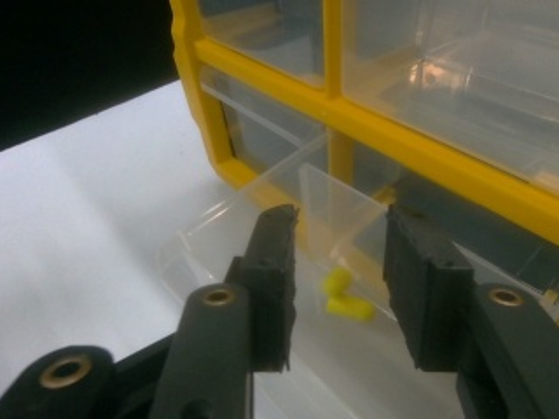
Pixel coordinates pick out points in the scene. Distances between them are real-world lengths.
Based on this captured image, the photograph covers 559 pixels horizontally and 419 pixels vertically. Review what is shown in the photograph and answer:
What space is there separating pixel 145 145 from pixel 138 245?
13.3 centimetres

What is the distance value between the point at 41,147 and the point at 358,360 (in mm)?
376

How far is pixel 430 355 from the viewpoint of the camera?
79 mm

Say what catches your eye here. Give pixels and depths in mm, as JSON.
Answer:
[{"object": "drawer", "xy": [226, 217], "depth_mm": 159}]

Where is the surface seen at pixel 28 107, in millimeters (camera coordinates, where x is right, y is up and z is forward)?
(-261, 107, 415)

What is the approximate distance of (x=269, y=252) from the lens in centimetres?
8.3

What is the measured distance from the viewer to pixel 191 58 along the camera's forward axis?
10.01 inches

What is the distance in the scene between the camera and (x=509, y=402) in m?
0.054

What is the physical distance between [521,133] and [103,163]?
0.353 m

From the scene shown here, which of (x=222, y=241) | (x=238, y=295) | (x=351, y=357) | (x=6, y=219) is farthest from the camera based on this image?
(x=6, y=219)

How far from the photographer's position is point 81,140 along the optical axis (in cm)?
40.5

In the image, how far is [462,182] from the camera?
137 millimetres

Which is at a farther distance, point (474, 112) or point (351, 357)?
point (351, 357)

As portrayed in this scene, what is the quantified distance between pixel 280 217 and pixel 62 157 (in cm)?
35.5

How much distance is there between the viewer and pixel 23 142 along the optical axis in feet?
1.375

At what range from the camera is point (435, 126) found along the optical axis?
145 millimetres

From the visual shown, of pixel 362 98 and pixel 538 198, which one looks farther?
pixel 362 98

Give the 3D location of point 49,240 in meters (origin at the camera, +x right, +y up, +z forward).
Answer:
(-0.178, -0.024, 0.307)
